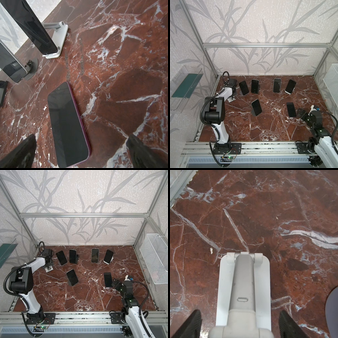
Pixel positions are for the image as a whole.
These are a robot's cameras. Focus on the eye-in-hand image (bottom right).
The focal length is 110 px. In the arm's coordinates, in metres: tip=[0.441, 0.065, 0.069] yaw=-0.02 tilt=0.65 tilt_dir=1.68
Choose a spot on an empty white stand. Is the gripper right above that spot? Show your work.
Empty white stand: at (243, 278)
Where the gripper would land: (240, 318)
Offset right in the image ≈ 0.001 m
Offset up in the image ≈ 0.030 m
Image right, in the arm's axes = (cos(yaw), sin(yaw)) = (cos(-0.02), sin(-0.02)) = (1.000, -0.020)
Image up, in the arm's axes = (-sin(yaw), cos(yaw)) = (0.020, 1.000)
Move = offset right * image right + offset up * image up = 0.001 * (1.000, -0.020) + 0.030 * (0.020, 1.000) = (0.002, 0.030) m
Goal = tip + move = (0.441, 0.065) + (0.002, 0.030) = (0.443, 0.095) m
Distance to move = sqrt(0.002^2 + 0.030^2) = 0.030 m
Lined up (within 0.02 m)? 0.030 >= 0.02, so no
